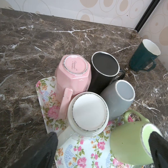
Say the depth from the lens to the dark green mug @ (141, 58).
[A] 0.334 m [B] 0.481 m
A
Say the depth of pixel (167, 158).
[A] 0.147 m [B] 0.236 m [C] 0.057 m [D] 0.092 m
C
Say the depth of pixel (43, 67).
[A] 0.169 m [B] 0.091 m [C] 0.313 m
C
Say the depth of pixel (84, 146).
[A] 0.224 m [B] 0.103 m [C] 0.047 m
A
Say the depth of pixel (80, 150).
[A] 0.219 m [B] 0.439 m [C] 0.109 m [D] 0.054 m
A
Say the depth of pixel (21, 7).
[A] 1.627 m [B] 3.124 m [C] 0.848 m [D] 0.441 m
D
